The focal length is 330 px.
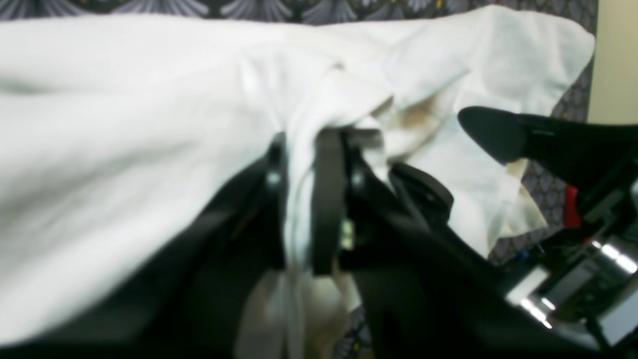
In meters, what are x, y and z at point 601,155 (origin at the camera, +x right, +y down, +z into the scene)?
(0.154, -0.013, 0.185)

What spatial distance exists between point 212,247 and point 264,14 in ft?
0.37

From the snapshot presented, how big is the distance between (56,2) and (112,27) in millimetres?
20

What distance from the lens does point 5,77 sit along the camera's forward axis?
0.09 metres

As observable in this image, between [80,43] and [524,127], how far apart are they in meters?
0.22

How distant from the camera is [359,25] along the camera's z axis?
170mm

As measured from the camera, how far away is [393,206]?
0.277ft

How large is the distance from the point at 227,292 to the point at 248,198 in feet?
0.08

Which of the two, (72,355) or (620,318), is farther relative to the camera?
(620,318)

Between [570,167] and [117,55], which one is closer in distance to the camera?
[117,55]

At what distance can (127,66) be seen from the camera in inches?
4.06

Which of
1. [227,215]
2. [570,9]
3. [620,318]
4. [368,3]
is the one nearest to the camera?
[227,215]

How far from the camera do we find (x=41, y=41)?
0.09 metres

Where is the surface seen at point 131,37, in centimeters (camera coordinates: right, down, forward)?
(-6.1, -4.6, 10.5)

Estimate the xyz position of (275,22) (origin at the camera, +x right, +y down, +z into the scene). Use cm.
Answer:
(-1.9, -6.9, 14.4)

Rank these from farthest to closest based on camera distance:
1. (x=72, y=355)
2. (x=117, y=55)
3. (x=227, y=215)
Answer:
(x=117, y=55) → (x=227, y=215) → (x=72, y=355)

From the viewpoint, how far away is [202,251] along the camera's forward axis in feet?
0.22

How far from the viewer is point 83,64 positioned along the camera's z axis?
9.6cm

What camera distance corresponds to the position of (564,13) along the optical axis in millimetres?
309

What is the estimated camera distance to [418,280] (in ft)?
0.21

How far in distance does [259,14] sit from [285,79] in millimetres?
44

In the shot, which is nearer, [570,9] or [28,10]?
[28,10]

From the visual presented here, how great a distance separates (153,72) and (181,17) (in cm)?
2.6
